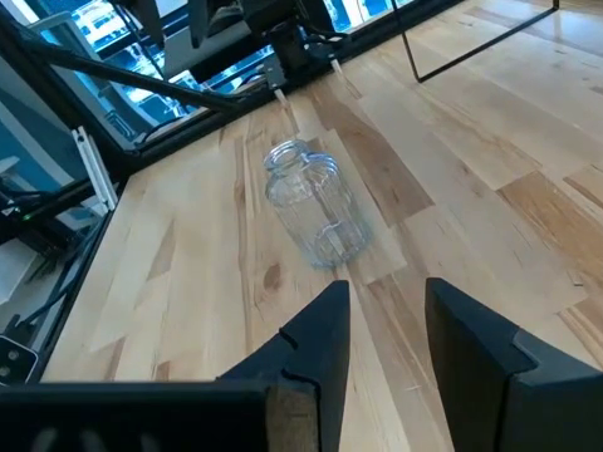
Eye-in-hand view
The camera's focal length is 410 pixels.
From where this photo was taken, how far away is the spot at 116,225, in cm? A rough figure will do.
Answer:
63 centimetres.
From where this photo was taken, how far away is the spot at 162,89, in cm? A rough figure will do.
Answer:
70 centimetres.
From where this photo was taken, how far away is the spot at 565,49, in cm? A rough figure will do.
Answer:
41 centimetres.
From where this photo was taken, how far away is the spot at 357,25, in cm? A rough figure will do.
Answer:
75 centimetres.
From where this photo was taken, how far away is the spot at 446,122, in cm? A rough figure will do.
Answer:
41 centimetres.
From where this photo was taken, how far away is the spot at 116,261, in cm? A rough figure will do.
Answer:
54 centimetres.
